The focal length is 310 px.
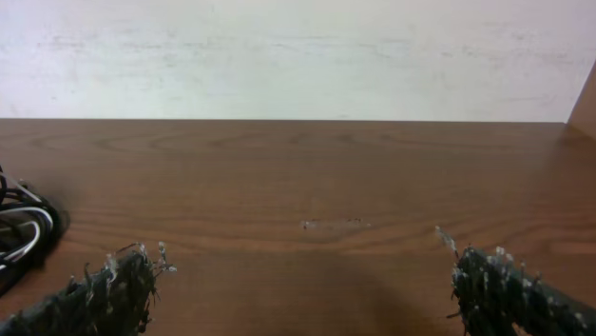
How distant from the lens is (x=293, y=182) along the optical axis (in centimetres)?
43.3

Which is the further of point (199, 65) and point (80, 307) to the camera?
point (199, 65)

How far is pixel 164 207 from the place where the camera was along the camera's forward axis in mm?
383

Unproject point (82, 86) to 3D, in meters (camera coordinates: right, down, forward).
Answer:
(-0.411, -0.156, 0.578)

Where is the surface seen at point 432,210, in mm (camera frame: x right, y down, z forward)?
(167, 53, 384)

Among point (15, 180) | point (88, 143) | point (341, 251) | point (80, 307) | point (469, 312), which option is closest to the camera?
point (80, 307)

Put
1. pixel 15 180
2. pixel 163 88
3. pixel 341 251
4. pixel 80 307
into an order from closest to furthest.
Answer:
pixel 80 307 → pixel 341 251 → pixel 15 180 → pixel 163 88

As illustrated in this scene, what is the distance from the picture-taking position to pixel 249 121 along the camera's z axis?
0.608m

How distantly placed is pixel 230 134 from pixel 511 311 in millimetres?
524

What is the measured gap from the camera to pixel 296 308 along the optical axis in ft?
0.879

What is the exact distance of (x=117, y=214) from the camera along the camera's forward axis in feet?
1.210

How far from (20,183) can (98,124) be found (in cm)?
19.9

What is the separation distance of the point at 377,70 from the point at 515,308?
0.553 m

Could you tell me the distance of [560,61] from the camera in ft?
1.853

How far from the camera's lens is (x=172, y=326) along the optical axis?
0.828 ft

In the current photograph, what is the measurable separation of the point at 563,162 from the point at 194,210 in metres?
0.567

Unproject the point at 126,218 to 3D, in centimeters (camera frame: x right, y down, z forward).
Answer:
(-20.3, 6.0, 36.2)

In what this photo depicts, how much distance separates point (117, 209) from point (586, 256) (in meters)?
0.529

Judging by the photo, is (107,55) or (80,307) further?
(107,55)

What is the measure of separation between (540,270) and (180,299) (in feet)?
1.146

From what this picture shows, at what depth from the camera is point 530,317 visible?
0.065 m

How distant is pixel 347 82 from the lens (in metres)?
0.581

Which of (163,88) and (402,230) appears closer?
(402,230)
